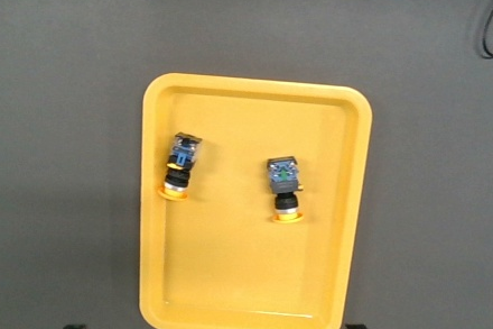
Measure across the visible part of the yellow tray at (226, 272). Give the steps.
Physical span ≈ 26.4 cm
Opposite edges: (141, 199), (356, 217)
Apparent span = √((356 - 141)² + (217 - 199)²) = 216 px
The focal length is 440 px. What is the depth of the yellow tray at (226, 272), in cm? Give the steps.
Depth = focal length × physical span / apparent span = 440 × 26.4 / 216 = 53.8 cm
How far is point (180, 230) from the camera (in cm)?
57.0
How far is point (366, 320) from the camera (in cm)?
58.9
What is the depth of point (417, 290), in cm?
57.5
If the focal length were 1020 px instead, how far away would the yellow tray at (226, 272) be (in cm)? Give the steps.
Depth = focal length × physical span / apparent span = 1020 × 26.4 / 216 = 124.7 cm
